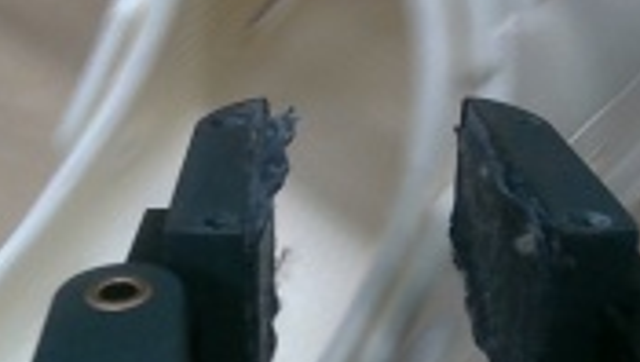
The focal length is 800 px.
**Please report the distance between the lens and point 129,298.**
0.073 m

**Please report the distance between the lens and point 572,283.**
0.075 m

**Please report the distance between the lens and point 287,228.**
0.220 m

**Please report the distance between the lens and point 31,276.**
0.219 m

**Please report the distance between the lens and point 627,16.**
0.173 m

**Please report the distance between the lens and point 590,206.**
0.077 m

